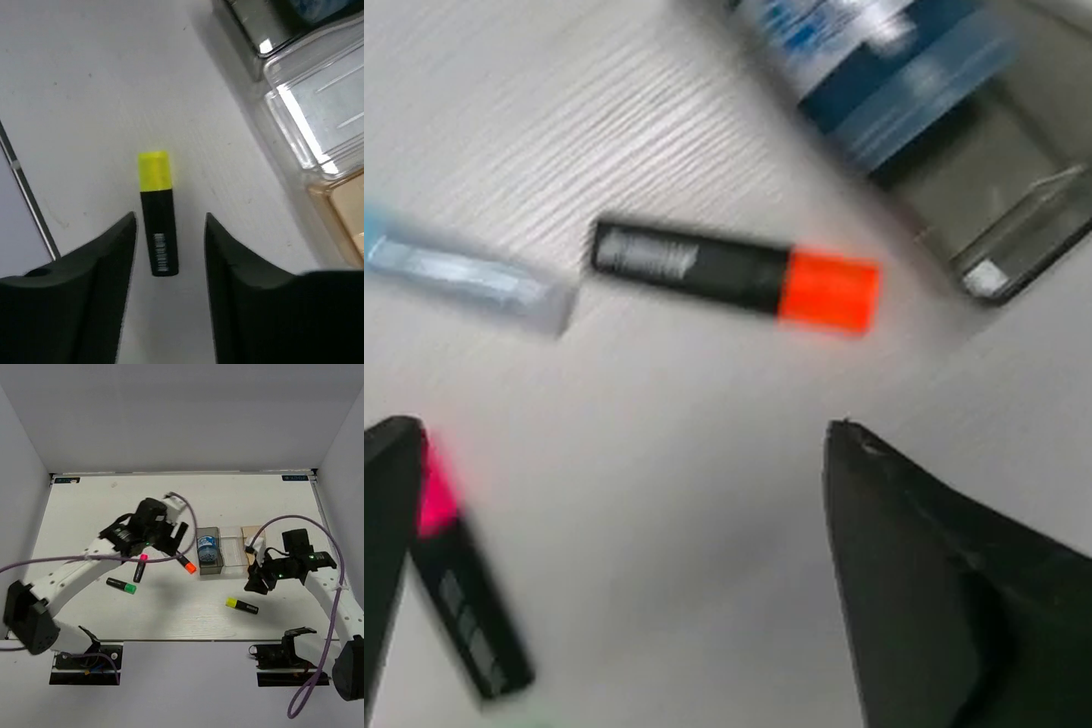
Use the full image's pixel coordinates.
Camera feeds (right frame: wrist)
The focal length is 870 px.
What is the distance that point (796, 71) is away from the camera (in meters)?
0.272

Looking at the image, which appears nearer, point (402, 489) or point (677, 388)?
point (402, 489)

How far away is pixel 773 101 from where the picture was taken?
0.320 m

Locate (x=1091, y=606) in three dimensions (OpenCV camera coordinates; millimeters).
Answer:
(30, 20, 75)

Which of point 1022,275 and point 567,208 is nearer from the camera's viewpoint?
point 1022,275

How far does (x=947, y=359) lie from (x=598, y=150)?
0.152 meters

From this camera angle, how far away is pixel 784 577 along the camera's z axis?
0.332 meters

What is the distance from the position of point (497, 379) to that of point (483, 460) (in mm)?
32

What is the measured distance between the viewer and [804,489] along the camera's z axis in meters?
0.330

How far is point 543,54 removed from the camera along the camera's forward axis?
316 millimetres

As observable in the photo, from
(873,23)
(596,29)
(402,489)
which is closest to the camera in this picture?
(402,489)

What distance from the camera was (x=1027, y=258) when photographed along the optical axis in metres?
0.266

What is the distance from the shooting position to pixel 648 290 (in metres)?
0.323

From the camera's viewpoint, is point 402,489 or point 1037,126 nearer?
point 402,489

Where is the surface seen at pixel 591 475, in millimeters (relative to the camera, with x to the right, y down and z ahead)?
(-52, 43, 328)

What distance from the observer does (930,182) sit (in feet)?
1.060

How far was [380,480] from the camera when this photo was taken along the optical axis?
126 mm

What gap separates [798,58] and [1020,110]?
3.95 inches

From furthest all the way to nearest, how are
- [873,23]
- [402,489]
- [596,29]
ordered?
[596,29] → [873,23] → [402,489]

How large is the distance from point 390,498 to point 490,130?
8.59 inches

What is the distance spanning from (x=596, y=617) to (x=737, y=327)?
12.4cm

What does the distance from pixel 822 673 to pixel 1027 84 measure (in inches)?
9.13

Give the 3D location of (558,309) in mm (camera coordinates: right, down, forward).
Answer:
(-64, -21, 322)
